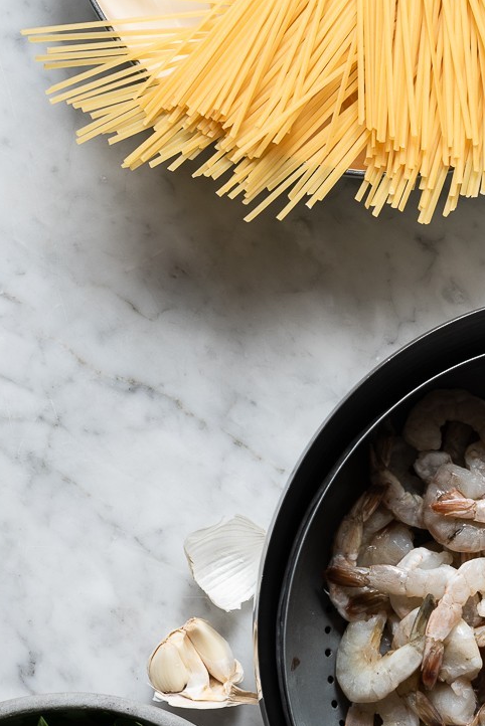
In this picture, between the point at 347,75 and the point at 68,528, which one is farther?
the point at 68,528

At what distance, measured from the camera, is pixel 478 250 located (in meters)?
0.86

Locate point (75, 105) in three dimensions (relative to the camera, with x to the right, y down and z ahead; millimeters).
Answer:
(-111, -172, 754)

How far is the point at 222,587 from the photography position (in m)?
0.85

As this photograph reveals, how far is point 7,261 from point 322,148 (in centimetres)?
27

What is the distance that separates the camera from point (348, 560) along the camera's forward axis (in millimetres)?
774

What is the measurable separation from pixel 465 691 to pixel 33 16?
568 mm

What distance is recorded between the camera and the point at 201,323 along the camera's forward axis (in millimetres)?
864

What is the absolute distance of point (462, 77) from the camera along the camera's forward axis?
720 millimetres

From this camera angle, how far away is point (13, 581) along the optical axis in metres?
0.87

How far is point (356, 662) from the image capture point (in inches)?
30.5

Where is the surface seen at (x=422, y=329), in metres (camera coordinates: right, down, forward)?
(0.14, -0.03, 0.86)

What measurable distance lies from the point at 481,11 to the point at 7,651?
0.57 meters

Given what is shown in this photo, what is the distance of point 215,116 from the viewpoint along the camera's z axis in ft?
2.38

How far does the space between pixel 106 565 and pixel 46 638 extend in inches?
2.7

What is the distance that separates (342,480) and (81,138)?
0.29 metres

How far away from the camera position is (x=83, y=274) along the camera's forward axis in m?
0.86

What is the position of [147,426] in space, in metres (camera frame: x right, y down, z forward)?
(-0.07, 0.05, 0.87)

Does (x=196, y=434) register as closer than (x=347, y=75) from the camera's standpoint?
No

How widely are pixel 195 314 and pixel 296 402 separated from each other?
10 centimetres
